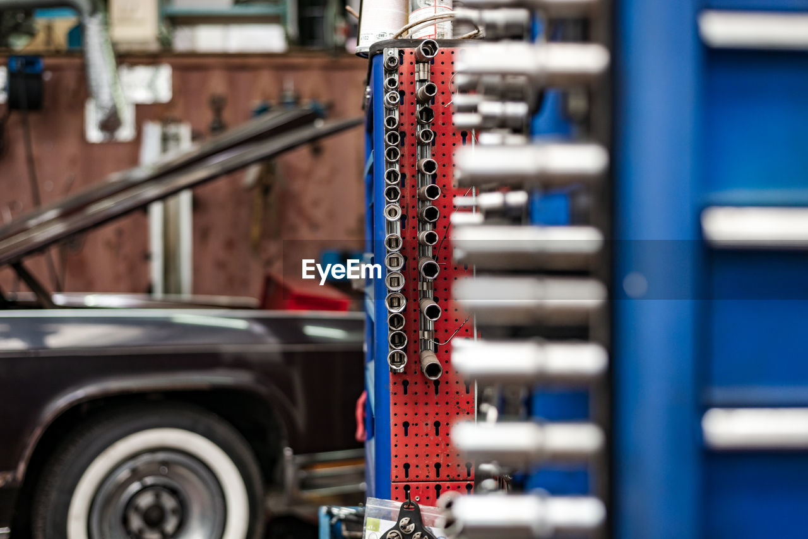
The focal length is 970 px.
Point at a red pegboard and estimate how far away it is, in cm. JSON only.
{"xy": [413, 388], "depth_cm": 162.5}
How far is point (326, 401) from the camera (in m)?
2.151
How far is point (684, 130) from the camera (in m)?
0.961
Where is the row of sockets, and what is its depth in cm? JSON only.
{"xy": [421, 212], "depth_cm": 161.5}
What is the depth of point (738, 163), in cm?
97.5
